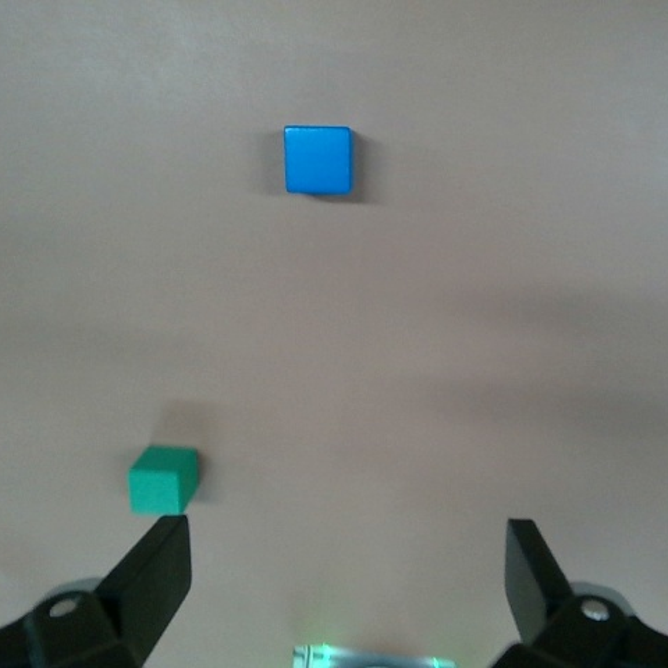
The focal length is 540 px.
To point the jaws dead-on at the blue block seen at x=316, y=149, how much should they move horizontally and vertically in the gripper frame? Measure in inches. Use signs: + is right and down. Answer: [-1.7, -7.0]
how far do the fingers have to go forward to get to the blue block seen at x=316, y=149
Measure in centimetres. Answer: 28.9
